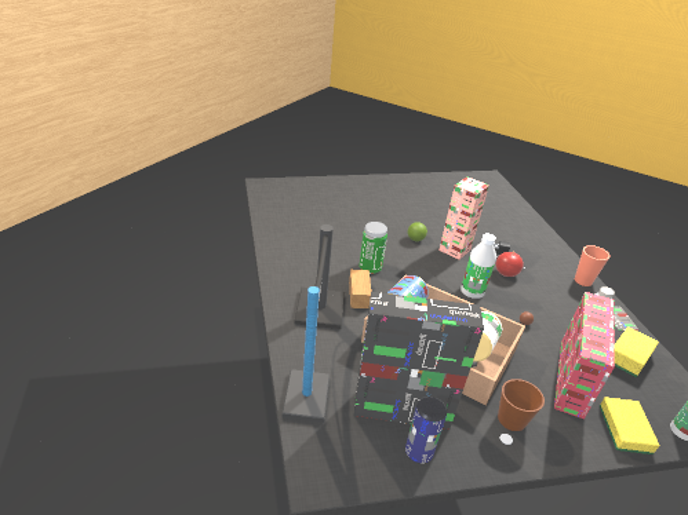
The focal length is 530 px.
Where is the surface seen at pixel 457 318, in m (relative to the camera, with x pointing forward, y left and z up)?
(0.899, -0.189, -0.103)

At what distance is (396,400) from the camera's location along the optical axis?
1011mm

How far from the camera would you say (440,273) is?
4.803ft

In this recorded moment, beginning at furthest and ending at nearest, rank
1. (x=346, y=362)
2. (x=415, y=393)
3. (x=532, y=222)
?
(x=532, y=222), (x=346, y=362), (x=415, y=393)

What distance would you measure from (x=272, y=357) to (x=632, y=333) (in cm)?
83.6

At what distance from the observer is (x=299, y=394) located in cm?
106.4

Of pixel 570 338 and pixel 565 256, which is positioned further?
pixel 565 256

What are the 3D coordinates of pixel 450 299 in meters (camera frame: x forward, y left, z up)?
(1.275, -0.252, -0.101)

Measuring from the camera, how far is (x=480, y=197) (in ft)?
4.694

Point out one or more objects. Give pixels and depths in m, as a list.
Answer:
- cup (590, 265): 1.427 m
- bottle (480, 267): 1.332 m
- block (360, 288): 1.310 m
- can (425, 428): 0.917 m

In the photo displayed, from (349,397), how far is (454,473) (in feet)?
0.811

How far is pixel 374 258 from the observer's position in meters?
1.398

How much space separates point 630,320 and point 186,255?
2185mm

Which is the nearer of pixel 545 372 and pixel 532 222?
pixel 545 372

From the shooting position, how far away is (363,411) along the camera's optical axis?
1.040 metres

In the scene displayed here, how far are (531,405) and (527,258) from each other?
0.593 m

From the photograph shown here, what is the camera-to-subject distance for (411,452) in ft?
3.183

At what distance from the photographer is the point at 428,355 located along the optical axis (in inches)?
36.81
